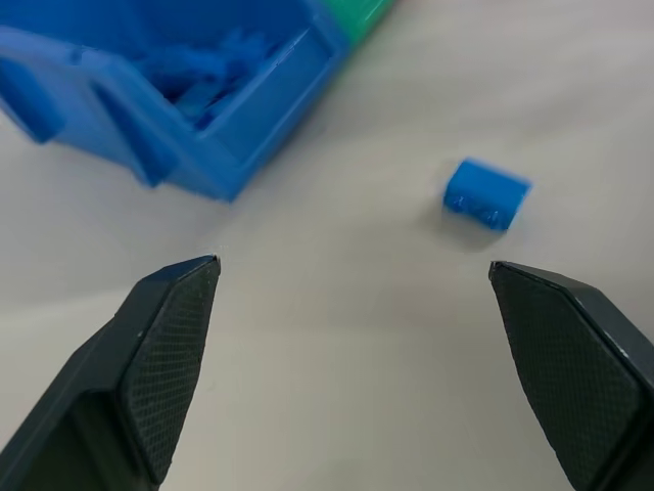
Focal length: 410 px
Tell me whether the point at (322, 60) is closer to the camera than the point at (477, 202). Write 1 for yes and 0 for no. 0
Estimate the camera's range to the loose block at (487, 192). No need to be exact. 177 millimetres
How far away does the point at (172, 364) sit from the point where this was shot? No need to be exact. 71 millimetres
How much deeper does the point at (331, 109) sit in the image than the point at (521, 322)? No need to be exact. 157 millimetres
How far away does the point at (129, 136) sit from the point where this was shot? No need to be exact. 182 millimetres
If I'm looking through this camera, how far away is the point at (224, 143)? No need to be exact. 179 millimetres
How far is it from the loose block at (487, 192) over to the point at (129, 136)? No need to be exact. 163 millimetres
